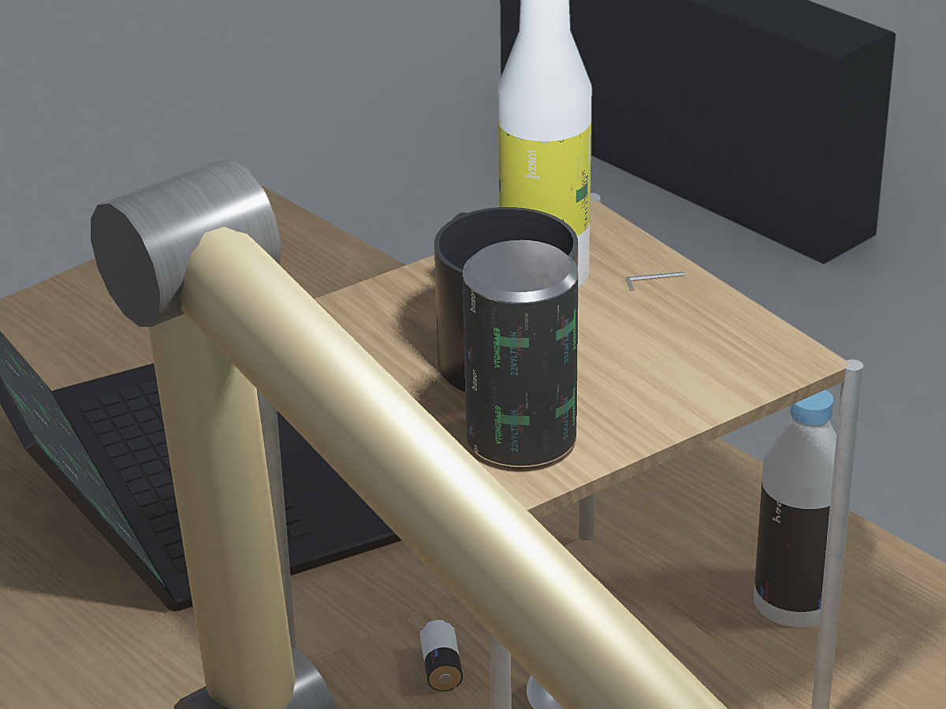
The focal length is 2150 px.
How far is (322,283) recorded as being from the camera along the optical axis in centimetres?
205.6

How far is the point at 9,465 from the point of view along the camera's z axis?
1818 mm

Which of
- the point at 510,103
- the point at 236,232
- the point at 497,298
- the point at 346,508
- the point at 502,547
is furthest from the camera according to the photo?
the point at 346,508

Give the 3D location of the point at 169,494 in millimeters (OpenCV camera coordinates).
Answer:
(-248, 114, 1758)

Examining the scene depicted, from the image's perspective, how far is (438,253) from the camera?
130.7 cm

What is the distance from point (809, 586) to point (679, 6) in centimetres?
235.8

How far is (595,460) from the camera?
1.273m

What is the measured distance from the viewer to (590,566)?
1.675 m

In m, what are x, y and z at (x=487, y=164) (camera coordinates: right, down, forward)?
(0.028, -0.367, 4.146)

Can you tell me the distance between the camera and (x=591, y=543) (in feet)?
5.574

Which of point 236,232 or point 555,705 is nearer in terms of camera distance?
point 236,232

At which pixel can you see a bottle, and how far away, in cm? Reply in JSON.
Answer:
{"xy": [795, 515], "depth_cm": 156.9}

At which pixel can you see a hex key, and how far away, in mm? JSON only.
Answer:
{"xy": [651, 276], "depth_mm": 1442}

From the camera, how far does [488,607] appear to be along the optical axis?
38.46 inches

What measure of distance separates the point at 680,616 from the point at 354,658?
0.248m

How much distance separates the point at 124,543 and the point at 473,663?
27.4 centimetres

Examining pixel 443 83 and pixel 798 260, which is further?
pixel 443 83

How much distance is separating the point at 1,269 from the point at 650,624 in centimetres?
246.2

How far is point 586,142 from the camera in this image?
4.544 feet
